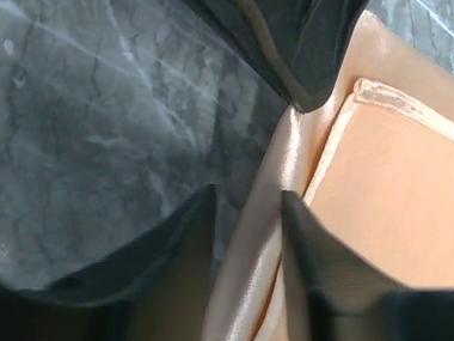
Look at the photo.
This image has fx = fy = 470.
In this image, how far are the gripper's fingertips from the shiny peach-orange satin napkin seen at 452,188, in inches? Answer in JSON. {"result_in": 4.7}
